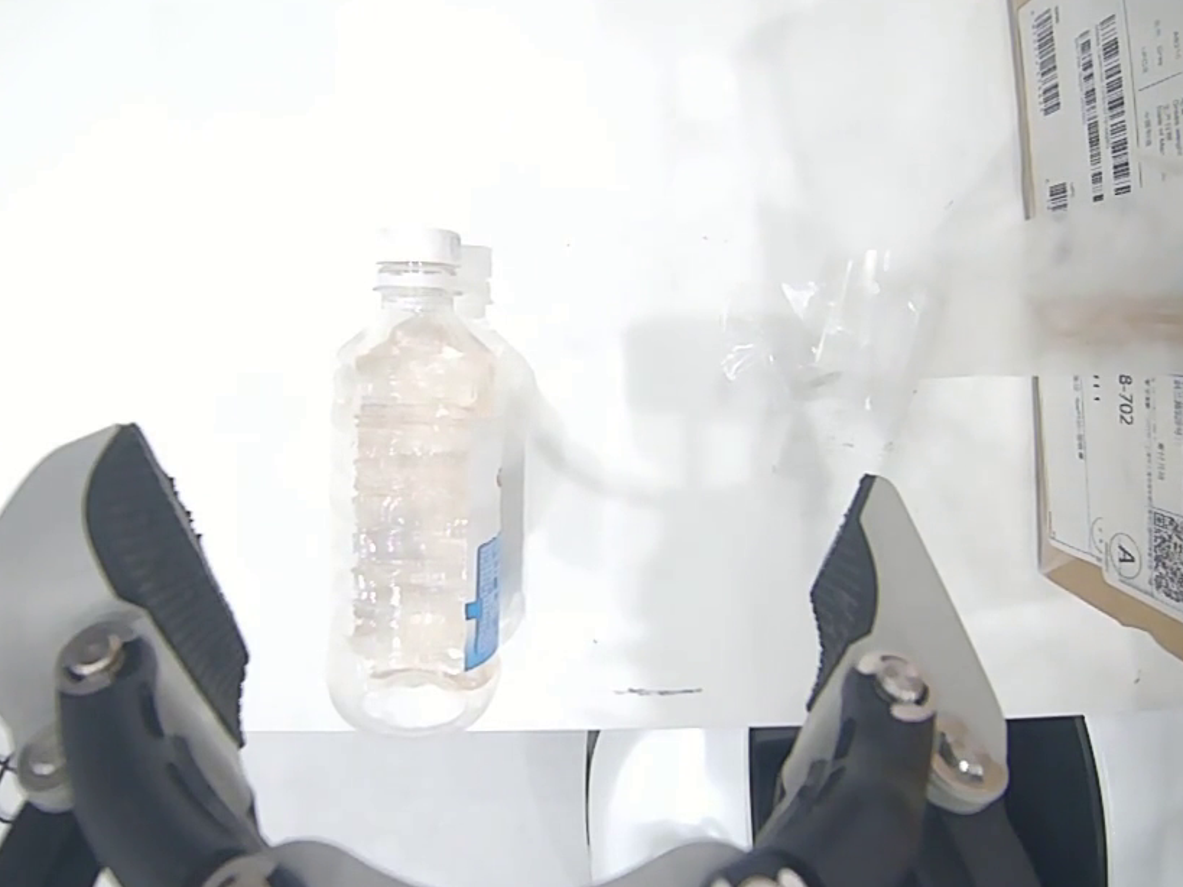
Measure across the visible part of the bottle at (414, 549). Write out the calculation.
Real span ≈ 17.6 cm
Edge pixels: (413, 731), (417, 230)
Span in pixels = √((417 - 413)² + (731 - 230)²) = 501 px
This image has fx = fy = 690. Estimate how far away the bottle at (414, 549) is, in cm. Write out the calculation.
Depth = focal length × real span / span in pixels = 690 × 17.6 / 501 = 24.2 cm
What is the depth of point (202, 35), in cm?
27.0
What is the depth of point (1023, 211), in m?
0.247
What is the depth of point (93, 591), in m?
0.091
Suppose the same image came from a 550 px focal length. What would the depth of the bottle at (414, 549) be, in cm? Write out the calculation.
Depth = focal length × real span / span in pixels = 550 × 17.6 / 501 = 19.3 cm
